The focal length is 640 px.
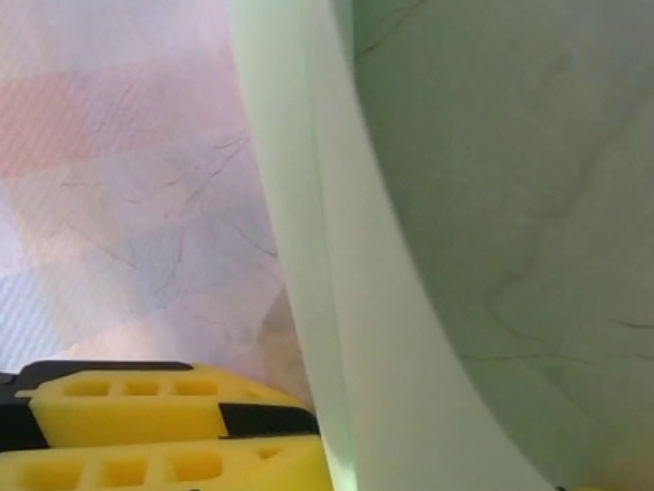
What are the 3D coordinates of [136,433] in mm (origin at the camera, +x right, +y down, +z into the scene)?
(-42, 41, 139)

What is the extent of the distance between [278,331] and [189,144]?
4.8 cm

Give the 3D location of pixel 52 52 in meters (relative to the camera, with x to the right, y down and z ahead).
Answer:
(-0.083, -0.058, 0.200)

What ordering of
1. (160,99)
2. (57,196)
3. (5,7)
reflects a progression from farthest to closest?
(57,196)
(5,7)
(160,99)

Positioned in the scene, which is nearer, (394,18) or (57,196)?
(394,18)

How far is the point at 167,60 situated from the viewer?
0.146 m

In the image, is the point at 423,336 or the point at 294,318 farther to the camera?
the point at 294,318

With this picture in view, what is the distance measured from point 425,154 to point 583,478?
0.053 m

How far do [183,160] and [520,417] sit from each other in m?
0.099

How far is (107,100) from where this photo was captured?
179 mm

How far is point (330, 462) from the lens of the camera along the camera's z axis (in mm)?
127

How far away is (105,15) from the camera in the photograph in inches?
6.42

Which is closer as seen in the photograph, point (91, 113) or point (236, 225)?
point (236, 225)

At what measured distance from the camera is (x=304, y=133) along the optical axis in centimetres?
11.5

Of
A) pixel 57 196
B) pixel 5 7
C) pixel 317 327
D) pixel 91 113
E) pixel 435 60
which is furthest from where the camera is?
pixel 57 196

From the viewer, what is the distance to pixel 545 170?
0.080m

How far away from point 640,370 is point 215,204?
0.101 m

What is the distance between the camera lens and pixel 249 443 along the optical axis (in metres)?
0.123

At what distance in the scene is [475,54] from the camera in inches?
3.26

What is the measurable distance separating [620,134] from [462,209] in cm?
2.6

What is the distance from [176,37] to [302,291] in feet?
0.200

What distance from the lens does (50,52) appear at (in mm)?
200

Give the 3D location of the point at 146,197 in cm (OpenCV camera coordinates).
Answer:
(-5.0, -1.3, 18.0)
